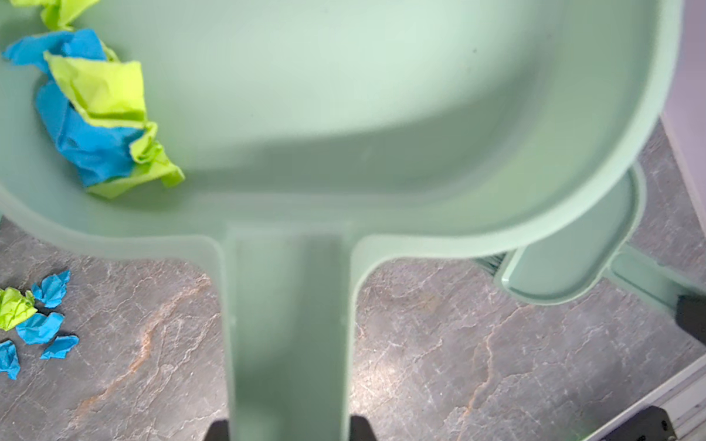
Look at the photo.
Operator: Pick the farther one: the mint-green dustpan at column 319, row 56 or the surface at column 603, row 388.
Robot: the surface at column 603, row 388
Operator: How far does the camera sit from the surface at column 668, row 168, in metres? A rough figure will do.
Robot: 0.53 metres
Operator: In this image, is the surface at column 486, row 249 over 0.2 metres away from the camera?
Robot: no
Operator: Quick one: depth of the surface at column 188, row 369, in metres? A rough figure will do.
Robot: 0.32 metres
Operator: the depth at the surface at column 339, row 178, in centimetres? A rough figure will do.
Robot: 11 centimetres
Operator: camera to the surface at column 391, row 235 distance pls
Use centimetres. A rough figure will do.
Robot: 8 centimetres
